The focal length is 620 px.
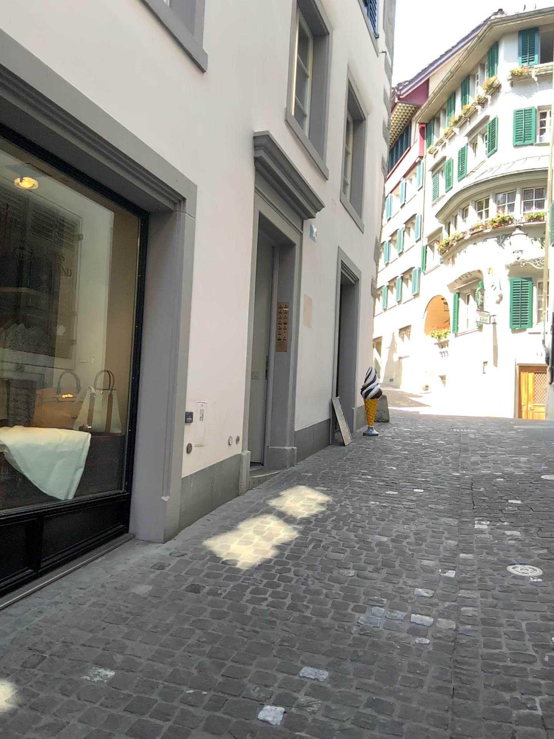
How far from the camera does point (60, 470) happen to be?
10.7 ft

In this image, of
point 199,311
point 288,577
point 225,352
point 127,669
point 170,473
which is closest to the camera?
point 127,669

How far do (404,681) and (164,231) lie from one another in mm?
2845

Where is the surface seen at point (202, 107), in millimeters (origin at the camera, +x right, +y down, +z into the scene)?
(-514, -1757, 4160)

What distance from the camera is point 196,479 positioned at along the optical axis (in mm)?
4230

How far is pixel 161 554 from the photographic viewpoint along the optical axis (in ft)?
11.5

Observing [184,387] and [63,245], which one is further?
[63,245]

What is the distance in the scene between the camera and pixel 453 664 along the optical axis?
96.0 inches

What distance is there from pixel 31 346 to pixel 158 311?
1.09 meters

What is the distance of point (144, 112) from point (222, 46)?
1.39 m

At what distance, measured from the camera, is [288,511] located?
4488mm

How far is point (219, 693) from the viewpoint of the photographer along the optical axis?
218 centimetres

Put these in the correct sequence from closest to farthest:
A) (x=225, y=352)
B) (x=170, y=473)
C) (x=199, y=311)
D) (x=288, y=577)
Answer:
(x=288, y=577) → (x=170, y=473) → (x=199, y=311) → (x=225, y=352)

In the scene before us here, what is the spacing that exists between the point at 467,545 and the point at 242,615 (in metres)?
1.68

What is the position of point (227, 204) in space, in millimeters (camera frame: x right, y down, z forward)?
(-377, -1217, 4621)

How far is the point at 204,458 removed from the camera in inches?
171

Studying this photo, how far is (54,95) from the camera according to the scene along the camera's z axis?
2.76 metres

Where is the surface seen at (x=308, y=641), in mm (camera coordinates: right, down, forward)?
(127, 1136, 2562)

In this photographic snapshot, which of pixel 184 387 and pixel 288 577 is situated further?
pixel 184 387

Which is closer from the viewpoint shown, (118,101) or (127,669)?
(127,669)

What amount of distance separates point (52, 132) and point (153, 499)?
2.12 m

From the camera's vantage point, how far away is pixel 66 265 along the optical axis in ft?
14.0

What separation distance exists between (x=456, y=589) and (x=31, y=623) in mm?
2031
